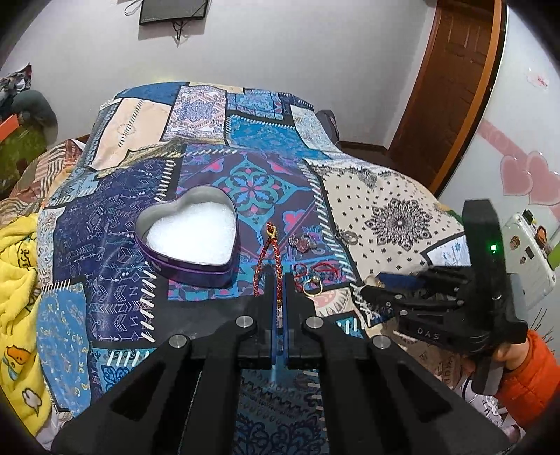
Query: If I drew a straight line from the spot at <123, 217> to the spot at <177, 159>, how long would it be in centimetres?
Result: About 12.5 cm.
Query: Figure out whether the spot at <123, 217> or the spot at <292, 387> is nearer the camera.
Result: The closer one is the spot at <292, 387>.
Query: depth from camera for the spot at <400, 293>
[centimetres]
Result: Roughly 17.3 cm from the viewpoint.
Query: Estimate the camera's range to the spot at <177, 159>. [centimetres]
Result: I'd say 27.7 cm.
Query: Farther one, the spot at <116, 109> or the spot at <320, 286>?
Result: The spot at <116, 109> is the farther one.
Query: Please compute the straight-line distance between the spot at <320, 286> and the spot at <186, 168>. [centimetres]
Result: Just about 22.3 cm.
Query: Estimate the distance that separates the spot at <116, 109> and the spot at <400, 293>. [centimetres]
Result: Around 71.9 cm, point to point.
Query: The spot at <186, 168> is how far from the camera in centimetres?
Result: Maybe 26.3 cm.
